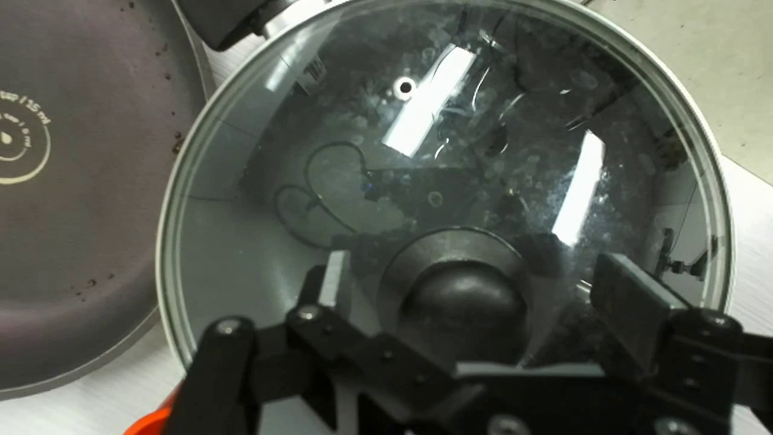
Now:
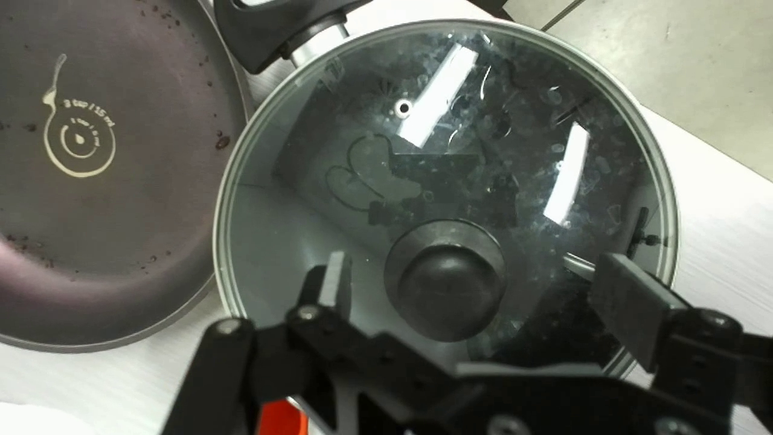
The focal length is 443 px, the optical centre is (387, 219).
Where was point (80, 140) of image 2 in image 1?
[6, 139]
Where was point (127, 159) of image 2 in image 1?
[64, 164]
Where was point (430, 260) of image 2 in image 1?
[440, 280]
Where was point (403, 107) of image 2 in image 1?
[405, 87]
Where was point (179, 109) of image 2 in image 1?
[130, 105]
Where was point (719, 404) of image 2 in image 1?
on the gripper
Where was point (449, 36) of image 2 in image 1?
[461, 3]
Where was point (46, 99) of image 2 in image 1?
out of view
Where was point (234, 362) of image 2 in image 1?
on the gripper
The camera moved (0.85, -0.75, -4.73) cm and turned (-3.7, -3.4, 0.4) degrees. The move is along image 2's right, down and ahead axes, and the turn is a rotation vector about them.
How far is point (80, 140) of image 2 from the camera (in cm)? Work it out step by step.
Same point in image 1: (6, 139)
Lens distortion: small
Corrected for the turn = (6, 139) rotated by (3.7, 3.4, -0.4) degrees = (44, 116)
Parallax in x = 44 - 80 = -36 px
Pixels from centre = 44 - 387 = -343 px
Depth = (focal length * move right - pixels from centre * move ahead) / parallax = (443 * 0.85 - (-343) * (-4.73)) / (-36) = (376.55 - 1622.39) / (-36) = -1245.84 / (-36) = 34.6 cm
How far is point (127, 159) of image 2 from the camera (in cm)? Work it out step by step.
Same point in image 1: (64, 164)
Lens distortion: small
Corrected for the turn = (64, 164) rotated by (3.7, 3.4, -0.4) degrees = (99, 140)
Parallax in x = 99 - 127 = -28 px
Pixels from centre = 99 - 387 = -288 px
Depth = (focal length * move right - pixels from centre * move ahead) / parallax = (443 * 0.85 - (-288) * (-4.73)) / (-28) = (376.55 - 1362.24) / (-28) = -985.69 / (-28) = 35.2 cm
